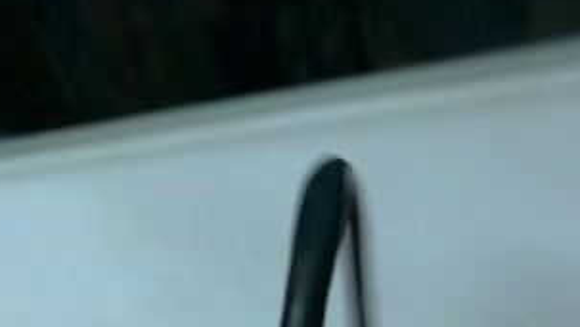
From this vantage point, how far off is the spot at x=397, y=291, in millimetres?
667 millimetres
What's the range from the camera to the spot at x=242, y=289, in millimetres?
712 millimetres
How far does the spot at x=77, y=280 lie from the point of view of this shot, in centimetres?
75.6 centimetres
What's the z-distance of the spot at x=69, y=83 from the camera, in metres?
0.724 metres
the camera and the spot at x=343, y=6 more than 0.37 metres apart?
Yes
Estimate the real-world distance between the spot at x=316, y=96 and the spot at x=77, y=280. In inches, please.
15.2 inches
